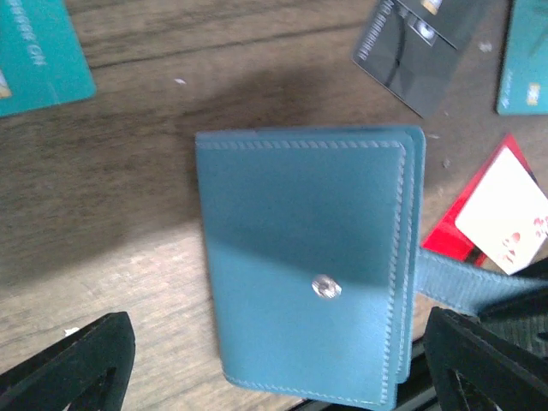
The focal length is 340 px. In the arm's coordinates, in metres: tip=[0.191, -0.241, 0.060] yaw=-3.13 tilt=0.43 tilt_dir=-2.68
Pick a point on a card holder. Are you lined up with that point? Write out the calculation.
Card holder: pixel (308, 266)
Going straight down, the gripper lands at: (246, 283)
Gap right in the picture ≈ 0.019 m
Gap up in the picture ≈ 0.009 m
Picture right, in the arm's axes = (cos(yaw), sin(yaw)) = (cos(-3.13), sin(-3.13)) = (-1.000, -0.012)
Picture up, in the arm's axes = (-sin(yaw), cos(yaw)) = (0.012, -1.000)
Move = gap right * picture right + gap up * picture up = 0.019 * (-1.000, -0.012) + 0.009 * (0.012, -1.000) = (-0.019, -0.009) m
New position = tip + move = (0.191, -0.241) + (-0.019, -0.009) = (0.172, -0.250) m
Distance to move = sqrt((-0.019)^2 + (-0.009)^2) = 0.021 m
Lined up (within 0.02 m)? 0.021 >= 0.02, so no
